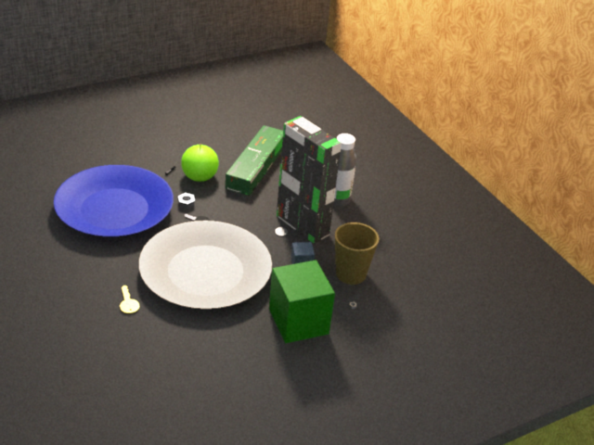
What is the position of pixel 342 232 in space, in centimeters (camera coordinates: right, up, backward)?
(7.3, -1.5, -145.1)

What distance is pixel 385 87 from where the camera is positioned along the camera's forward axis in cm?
195.0

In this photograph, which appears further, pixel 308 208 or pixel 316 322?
pixel 308 208

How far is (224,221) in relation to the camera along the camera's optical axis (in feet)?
5.110

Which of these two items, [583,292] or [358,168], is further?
[358,168]

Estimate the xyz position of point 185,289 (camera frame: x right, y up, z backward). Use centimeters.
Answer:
(-17.2, -10.4, -141.3)

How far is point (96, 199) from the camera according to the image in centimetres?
156.9

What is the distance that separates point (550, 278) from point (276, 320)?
472mm

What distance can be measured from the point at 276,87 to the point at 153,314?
2.329 ft

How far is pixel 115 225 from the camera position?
4.984ft

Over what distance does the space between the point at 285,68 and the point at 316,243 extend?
58.8 centimetres

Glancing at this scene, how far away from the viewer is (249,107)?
1.849 meters

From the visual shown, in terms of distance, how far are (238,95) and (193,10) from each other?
19.9cm

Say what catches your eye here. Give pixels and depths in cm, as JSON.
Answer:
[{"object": "bottle", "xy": [345, 171], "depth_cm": 156.9}, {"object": "block", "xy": [302, 252], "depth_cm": 146.0}]

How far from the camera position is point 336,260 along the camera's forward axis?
1.447 meters

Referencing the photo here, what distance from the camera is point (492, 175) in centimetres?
170.2

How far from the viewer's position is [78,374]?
1.270 meters

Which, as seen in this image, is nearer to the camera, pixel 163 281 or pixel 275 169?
pixel 163 281
